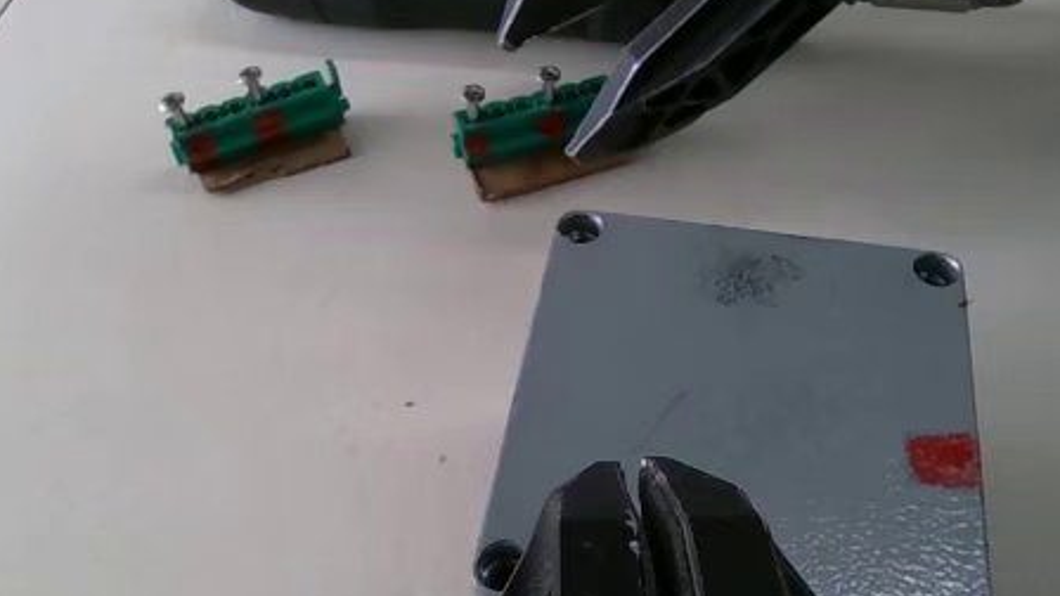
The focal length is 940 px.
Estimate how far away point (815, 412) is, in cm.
14.5
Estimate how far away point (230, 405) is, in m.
0.217
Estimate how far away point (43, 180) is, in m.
0.262
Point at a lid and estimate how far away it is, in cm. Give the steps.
Location: (755, 410)
Opposite edges: (516, 387), (982, 496)
Size in pixels = √((982 - 516)² + (496 - 387)²) = 479 px
Real size ≈ 7.2 cm
Depth = focal length × real size / size in pixels = 940 × 7.2 / 479 = 14.1 cm
